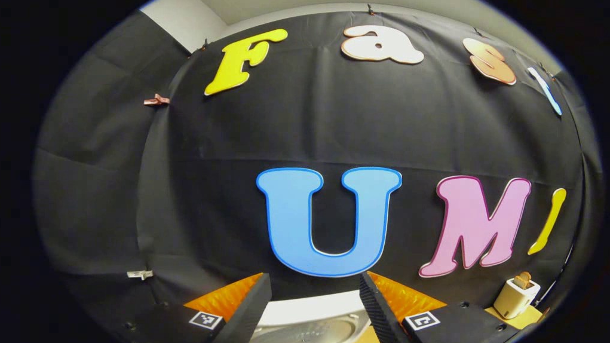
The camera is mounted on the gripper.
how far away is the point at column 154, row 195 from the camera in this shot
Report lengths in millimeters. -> It's roughly 526 millimeters from the lens.
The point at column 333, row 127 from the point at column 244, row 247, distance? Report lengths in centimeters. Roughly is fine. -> Approximately 44 centimeters.
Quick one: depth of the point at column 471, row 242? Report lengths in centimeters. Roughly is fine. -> Looks like 32 centimeters.
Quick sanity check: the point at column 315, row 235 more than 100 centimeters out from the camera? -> no
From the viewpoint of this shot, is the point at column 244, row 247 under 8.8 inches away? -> no
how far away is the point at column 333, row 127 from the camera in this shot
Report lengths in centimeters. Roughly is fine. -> That's 44 centimeters.
